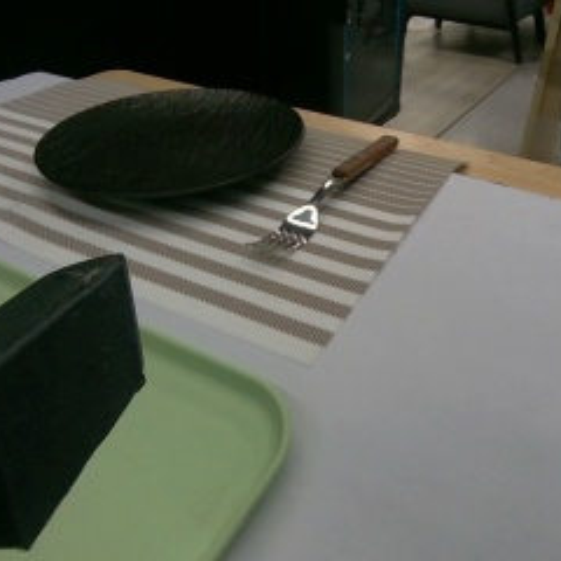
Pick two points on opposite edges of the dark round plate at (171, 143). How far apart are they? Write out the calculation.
True span ≈ 20.3 cm
Edge pixels: (35, 158), (302, 128)
Span in the image = √((302 − 35)² + (158 − 128)²) = 269 px
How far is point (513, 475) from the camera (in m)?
0.208
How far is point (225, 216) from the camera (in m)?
0.355
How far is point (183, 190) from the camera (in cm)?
33.5
